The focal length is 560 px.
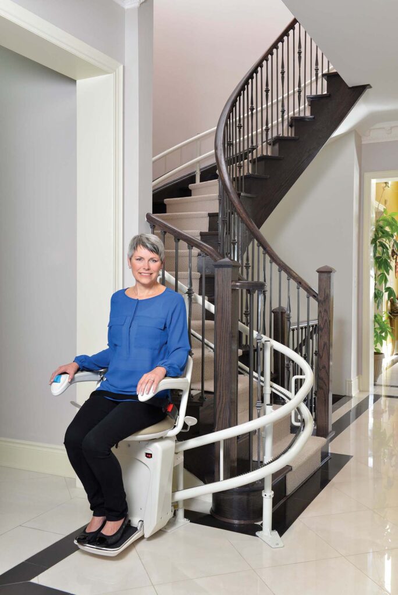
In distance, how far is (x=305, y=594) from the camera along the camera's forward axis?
2.25 m

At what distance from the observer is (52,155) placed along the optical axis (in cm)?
362

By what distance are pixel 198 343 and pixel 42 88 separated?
1.98m

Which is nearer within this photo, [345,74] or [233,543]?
[233,543]

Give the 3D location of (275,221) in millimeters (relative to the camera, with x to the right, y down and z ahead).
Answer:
(960, -953, 7043)

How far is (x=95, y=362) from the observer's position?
109 inches

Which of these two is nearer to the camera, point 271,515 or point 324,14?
point 271,515

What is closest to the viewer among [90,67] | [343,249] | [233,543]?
[233,543]

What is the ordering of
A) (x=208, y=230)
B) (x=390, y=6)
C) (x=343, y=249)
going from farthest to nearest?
(x=343, y=249)
(x=208, y=230)
(x=390, y=6)

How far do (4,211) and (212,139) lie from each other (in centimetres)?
369

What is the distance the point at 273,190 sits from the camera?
533 cm

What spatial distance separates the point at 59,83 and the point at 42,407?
2.11 m

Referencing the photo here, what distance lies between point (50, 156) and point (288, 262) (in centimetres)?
392

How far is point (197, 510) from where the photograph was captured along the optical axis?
10.1 feet

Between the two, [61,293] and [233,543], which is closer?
[233,543]

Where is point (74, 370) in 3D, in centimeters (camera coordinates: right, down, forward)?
(-60, 35, 269)

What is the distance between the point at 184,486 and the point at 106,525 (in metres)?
0.91

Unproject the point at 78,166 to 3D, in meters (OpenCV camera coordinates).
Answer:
(-0.73, -0.79, 3.39)

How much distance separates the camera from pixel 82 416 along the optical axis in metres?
2.59

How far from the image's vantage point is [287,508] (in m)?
3.15

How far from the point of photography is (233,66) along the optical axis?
709 cm

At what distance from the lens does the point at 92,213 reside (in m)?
3.35

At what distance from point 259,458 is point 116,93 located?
2235mm
